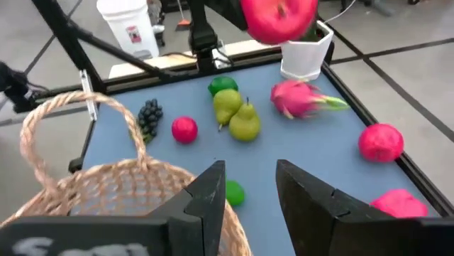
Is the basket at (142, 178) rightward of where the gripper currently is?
No.
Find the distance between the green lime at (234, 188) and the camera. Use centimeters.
45.2
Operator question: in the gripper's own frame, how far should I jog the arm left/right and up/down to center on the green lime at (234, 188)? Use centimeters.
0.1 right and 21.2 down
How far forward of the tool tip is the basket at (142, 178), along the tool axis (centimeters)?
21.6
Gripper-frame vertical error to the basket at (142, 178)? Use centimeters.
14.3 down
